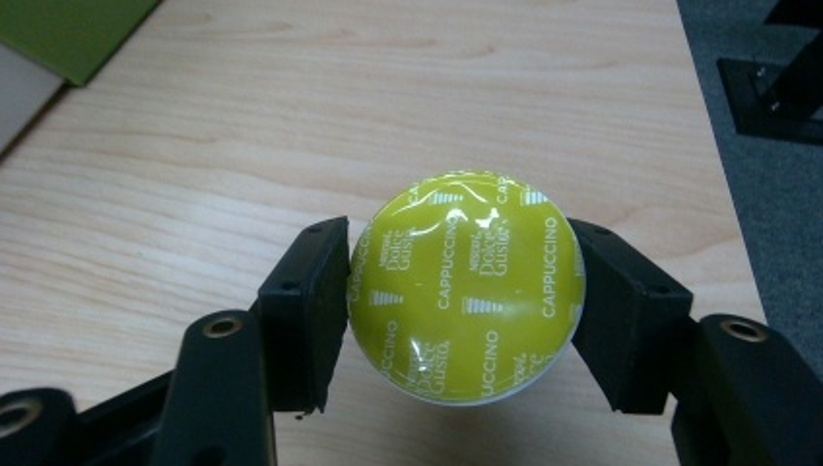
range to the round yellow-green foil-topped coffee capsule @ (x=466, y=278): 8.1 centimeters
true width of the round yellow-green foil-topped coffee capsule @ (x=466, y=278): 4.7 centimeters
